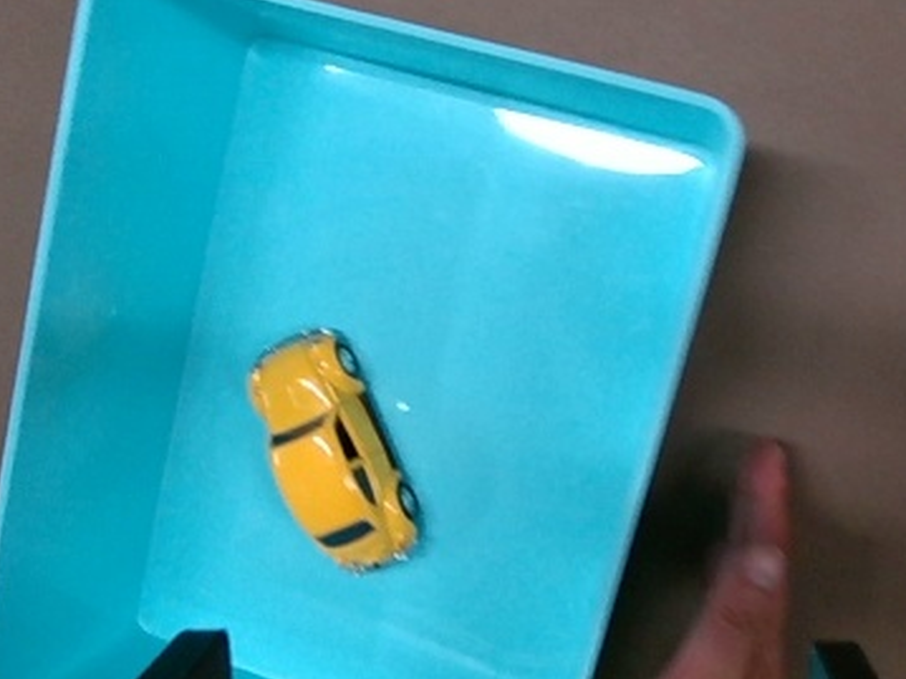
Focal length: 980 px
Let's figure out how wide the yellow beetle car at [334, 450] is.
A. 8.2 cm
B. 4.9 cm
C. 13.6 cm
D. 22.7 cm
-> B
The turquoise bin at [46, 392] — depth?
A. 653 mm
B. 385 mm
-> B
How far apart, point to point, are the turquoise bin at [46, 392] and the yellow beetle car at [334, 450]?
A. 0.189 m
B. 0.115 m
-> B
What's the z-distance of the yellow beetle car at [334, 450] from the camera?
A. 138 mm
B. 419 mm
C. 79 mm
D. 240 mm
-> B
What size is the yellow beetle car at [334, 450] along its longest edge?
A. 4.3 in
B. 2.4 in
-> A
